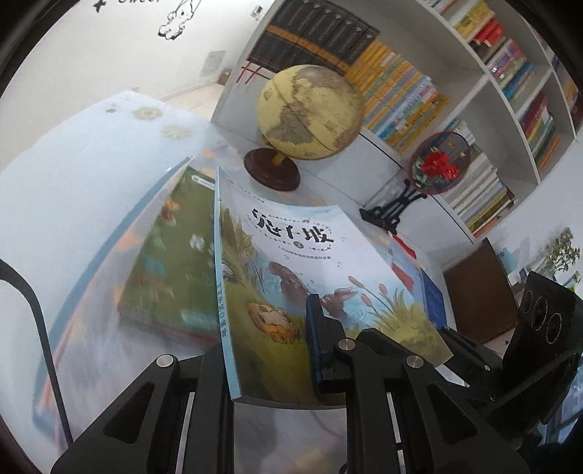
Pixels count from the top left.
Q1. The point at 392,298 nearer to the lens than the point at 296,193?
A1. Yep.

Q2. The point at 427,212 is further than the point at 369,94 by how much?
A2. About 6.5 inches.

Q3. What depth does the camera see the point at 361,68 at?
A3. About 15.7 inches.

